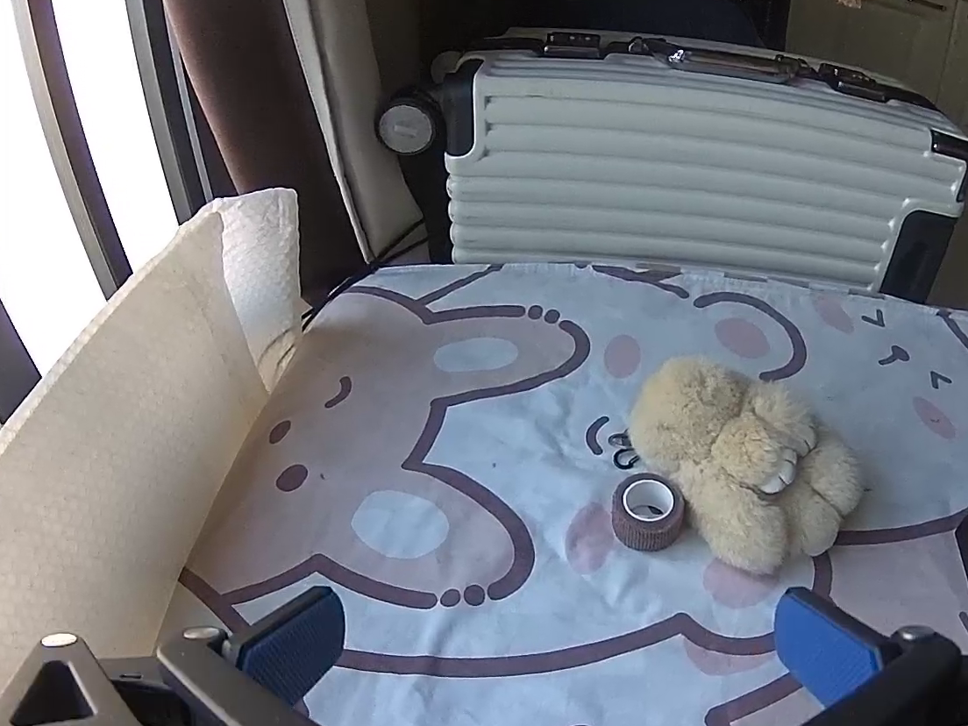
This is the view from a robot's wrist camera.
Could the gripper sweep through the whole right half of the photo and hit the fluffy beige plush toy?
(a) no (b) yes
(b) yes

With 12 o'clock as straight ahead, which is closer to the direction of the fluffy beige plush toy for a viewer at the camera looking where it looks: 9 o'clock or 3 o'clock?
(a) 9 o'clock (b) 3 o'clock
(b) 3 o'clock

